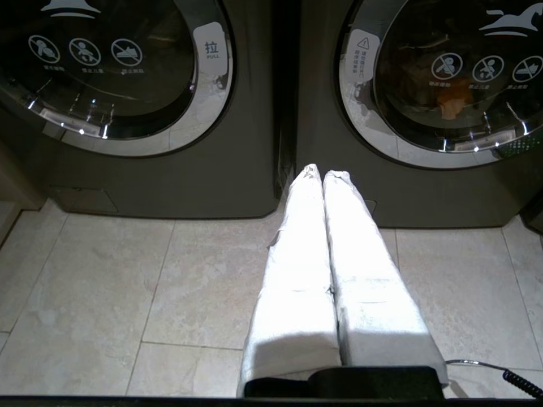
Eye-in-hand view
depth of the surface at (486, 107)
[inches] 28.3 in
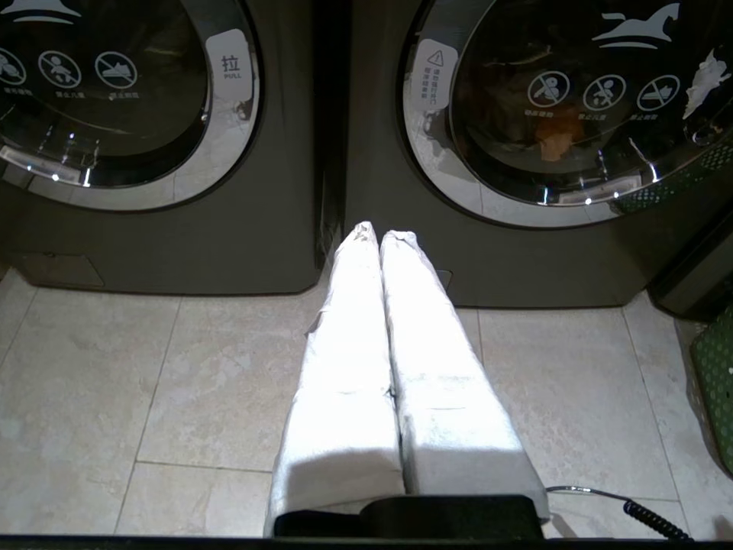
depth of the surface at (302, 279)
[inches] 41.8 in
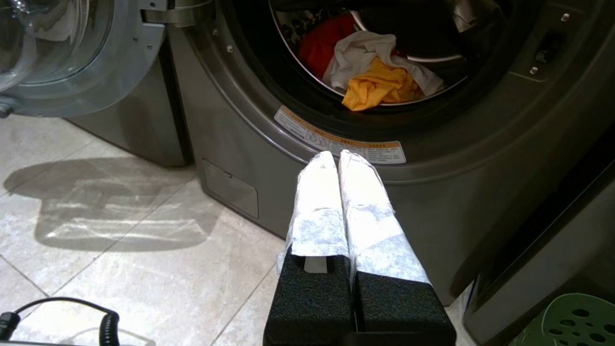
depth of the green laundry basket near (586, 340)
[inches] 19.6 in
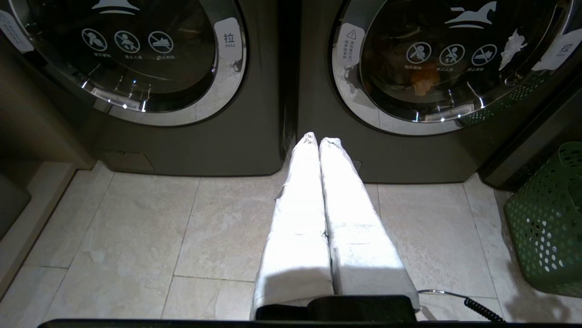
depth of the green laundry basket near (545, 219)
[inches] 32.7 in
